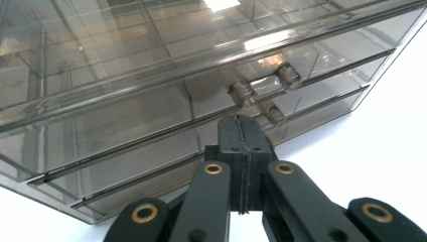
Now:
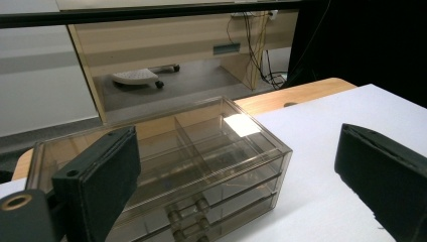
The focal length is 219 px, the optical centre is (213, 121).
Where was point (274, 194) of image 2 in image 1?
[365, 87]
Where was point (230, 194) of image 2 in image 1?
[321, 70]
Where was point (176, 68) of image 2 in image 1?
out of view
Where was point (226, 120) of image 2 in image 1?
out of view
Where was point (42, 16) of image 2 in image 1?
out of view
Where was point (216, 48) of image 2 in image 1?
out of view
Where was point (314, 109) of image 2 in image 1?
out of view
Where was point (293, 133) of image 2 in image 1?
hidden
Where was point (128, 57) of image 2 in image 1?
out of view
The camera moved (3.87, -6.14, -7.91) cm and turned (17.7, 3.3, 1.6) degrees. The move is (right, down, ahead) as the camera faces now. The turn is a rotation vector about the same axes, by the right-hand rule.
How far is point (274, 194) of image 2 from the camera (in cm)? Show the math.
Match in image 1: (365, 87)
Lens distortion: small
Without the rotation = (365, 87) rotated by (-17.7, -3.3, -1.6) degrees = (347, 151)
Shift in x = 347 − 274 = 73 px
Pixels from centre = 347 − 213 = 134 px
Depth = (focal length × move right − pixels from centre × move ahead) ÷ shift = (219 × 3.87 − 134 × (-7.91)) ÷ 73 = (847.53 − (-1059.94)) ÷ 73 = 1907.47 ÷ 73 = 26.1 cm
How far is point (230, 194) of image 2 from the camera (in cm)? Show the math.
Match in image 1: (321, 70)
Lens distortion: small
Without the rotation = (321, 70) rotated by (-17.7, -3.3, -1.6) degrees = (303, 136)
Shift in x = 303 − 230 = 73 px
Pixels from centre = 303 − 213 = 90 px
Depth = (focal length × move right − pixels from centre × move ahead) ÷ shift = (219 × 3.87 − 90 × (-7.91)) ÷ 73 = (847.53 − (-711.9)) ÷ 73 = 1559.43 ÷ 73 = 21.4 cm
